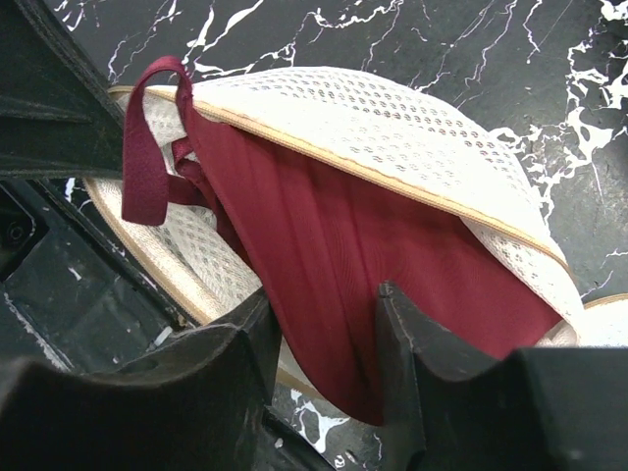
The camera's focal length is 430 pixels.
the burgundy bra at x=345, y=245 observed depth	6.1 inches
the spot at pixel x=391, y=161 distance from the burgundy bra at x=345, y=245	1.4 inches
the spot at pixel x=367, y=40 distance from lens	10.8 inches
3D dist the spot at pixel x=95, y=56 to the spot at pixel x=430, y=379	13.5 inches
the spot at pixel x=83, y=100 z distance from camera	6.3 inches
nearer of the spot at pixel x=391, y=161 and the spot at pixel x=430, y=379	The spot at pixel x=430, y=379
